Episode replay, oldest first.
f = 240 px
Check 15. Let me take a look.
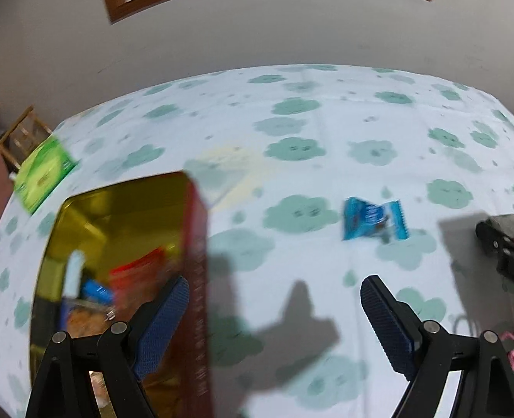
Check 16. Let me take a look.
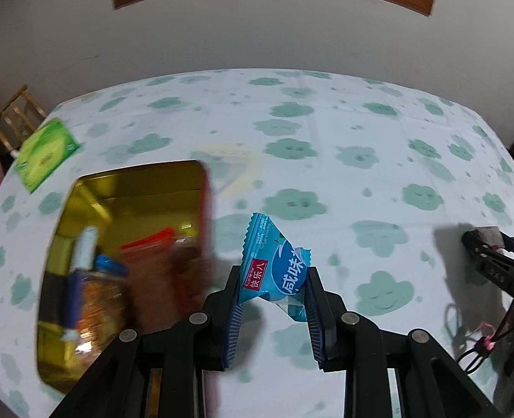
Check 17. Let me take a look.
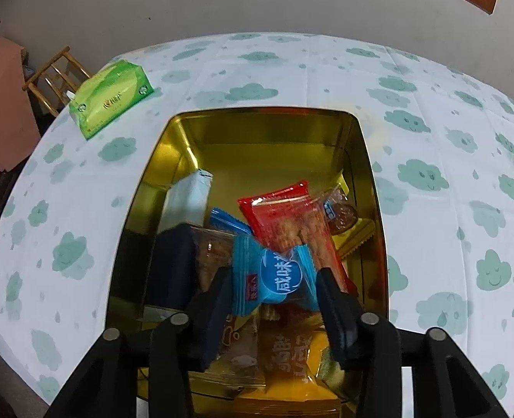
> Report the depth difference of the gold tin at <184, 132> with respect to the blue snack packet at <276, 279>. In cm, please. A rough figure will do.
10 cm
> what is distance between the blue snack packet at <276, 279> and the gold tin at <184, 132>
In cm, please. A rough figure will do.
17 cm
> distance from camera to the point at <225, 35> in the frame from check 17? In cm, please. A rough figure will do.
43 cm
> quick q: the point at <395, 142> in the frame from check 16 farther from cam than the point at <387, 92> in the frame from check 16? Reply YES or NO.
NO
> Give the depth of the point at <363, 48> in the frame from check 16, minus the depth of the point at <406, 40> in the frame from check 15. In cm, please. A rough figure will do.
14 cm
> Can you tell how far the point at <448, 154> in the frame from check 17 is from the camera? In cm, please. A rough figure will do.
22 cm
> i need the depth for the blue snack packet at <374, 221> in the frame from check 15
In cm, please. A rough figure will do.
17 cm
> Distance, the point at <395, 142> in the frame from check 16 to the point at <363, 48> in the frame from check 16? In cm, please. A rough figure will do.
93 cm
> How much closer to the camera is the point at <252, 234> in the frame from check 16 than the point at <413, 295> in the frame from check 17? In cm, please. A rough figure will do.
4 cm
